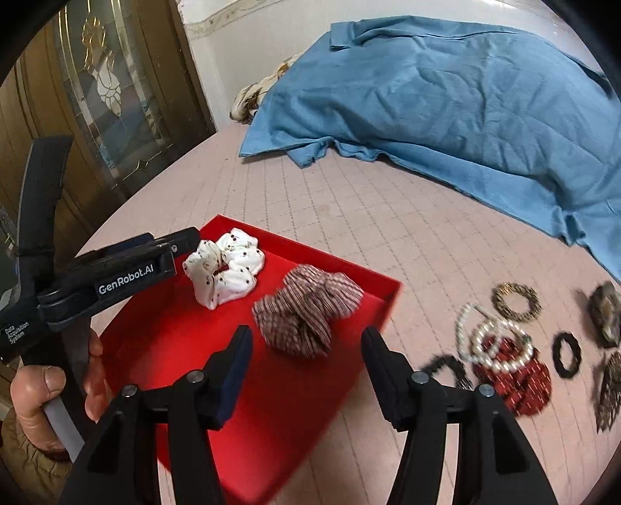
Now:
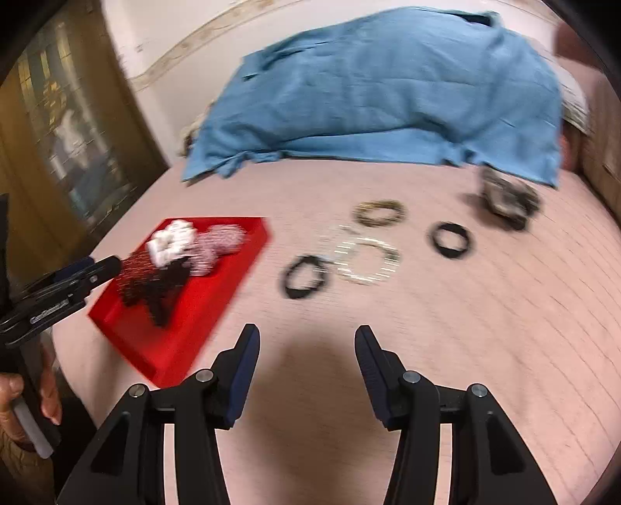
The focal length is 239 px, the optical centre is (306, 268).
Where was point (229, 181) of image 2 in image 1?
[308, 173]
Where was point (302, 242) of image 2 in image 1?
[441, 329]
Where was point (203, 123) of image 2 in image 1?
[273, 88]
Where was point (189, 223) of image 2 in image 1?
[255, 240]
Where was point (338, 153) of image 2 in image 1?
[455, 181]
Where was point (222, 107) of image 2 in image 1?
[300, 74]
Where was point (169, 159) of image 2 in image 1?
[218, 120]
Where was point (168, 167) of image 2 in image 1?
[216, 130]
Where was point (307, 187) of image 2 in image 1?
[429, 226]
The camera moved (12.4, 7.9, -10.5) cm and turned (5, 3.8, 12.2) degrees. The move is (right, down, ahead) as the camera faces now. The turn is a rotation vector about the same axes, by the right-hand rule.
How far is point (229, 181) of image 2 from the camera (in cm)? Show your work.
Same point in image 1: (308, 173)
Lens distortion: too large to triangulate
Depth ≈ 51.0 cm
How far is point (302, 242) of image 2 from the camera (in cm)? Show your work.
Same point in image 1: (441, 329)
Lens distortion: too large to triangulate
Depth ≈ 30.0 cm
